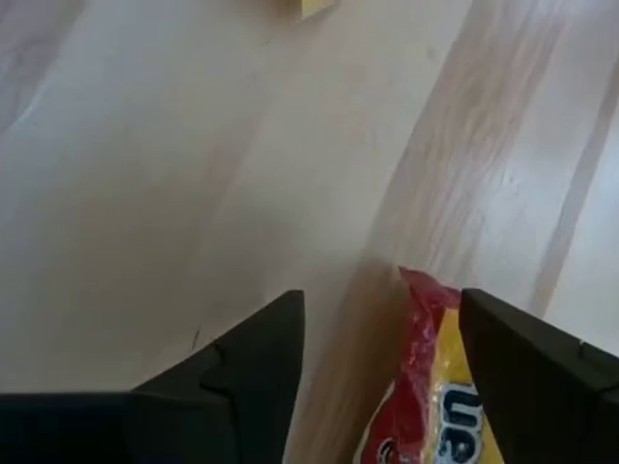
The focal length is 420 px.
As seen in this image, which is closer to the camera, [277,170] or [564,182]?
[277,170]

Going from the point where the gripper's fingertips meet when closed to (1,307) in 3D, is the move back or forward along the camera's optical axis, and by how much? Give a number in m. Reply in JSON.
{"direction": "back", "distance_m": 0.018}

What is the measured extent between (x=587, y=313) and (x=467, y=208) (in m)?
0.10

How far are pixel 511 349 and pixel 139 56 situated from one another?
9.9 cm

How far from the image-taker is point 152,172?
0.10 m

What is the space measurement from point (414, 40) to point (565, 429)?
113 millimetres

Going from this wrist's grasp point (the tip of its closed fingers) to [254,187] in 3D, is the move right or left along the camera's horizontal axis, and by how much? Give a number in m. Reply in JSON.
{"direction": "left", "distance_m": 0.035}

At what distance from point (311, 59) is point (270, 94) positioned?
0.02 metres

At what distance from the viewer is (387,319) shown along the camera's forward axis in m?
0.14

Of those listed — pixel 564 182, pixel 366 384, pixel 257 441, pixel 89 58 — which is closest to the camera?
pixel 257 441

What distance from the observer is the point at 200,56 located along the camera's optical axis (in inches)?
3.96

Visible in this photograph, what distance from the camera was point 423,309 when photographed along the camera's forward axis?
11.3 cm

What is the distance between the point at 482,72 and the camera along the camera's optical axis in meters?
0.14

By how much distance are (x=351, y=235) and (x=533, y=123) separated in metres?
0.09

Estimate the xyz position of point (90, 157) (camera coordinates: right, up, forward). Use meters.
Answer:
(-0.046, 0.016, 0.093)

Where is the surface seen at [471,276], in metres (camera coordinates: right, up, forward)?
(0.061, -0.017, 0.151)

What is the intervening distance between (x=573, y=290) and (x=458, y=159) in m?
0.10

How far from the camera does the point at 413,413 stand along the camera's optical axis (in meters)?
0.11

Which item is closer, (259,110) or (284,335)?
(284,335)

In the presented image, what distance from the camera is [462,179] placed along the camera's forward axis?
144 mm

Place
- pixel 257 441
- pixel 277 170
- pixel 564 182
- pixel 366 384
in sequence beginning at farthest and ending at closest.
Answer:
pixel 564 182 > pixel 366 384 > pixel 277 170 > pixel 257 441

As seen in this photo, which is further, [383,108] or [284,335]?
[383,108]

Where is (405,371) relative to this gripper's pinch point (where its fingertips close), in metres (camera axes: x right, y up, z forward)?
(0.005, -0.017, 0.002)

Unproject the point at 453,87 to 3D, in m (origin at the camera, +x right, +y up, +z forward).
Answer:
(0.049, 0.049, 0.137)

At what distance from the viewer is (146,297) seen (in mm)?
101

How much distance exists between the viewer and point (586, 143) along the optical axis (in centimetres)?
17.6

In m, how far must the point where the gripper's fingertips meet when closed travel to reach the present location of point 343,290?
0.02
